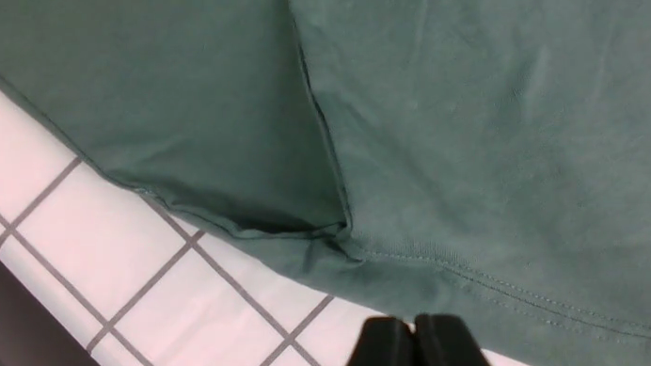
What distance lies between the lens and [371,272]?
0.985 feet

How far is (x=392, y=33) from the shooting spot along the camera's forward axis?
0.999ft

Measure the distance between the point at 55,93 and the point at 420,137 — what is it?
0.14 meters

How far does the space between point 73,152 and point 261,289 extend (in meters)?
0.09

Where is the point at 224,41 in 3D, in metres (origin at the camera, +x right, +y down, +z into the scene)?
(-0.037, -0.052, 0.315)

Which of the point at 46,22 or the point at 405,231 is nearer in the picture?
the point at 405,231

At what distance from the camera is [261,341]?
0.32 m

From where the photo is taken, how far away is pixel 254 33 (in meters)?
0.31

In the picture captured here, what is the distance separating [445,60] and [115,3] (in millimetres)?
124

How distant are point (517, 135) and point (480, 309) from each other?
0.207ft

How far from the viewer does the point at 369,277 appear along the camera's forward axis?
0.30 m

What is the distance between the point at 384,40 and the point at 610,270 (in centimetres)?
11.4

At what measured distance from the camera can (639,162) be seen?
0.29 m

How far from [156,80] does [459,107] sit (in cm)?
11.2

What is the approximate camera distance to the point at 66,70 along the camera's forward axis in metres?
0.32

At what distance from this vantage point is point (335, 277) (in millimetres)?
301

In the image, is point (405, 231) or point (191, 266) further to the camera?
point (191, 266)

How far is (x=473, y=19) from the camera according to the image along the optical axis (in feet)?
0.99

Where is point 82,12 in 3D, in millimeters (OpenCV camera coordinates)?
(-90, -63, 323)

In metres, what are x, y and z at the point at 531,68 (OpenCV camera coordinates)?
(0.073, -0.041, 0.299)
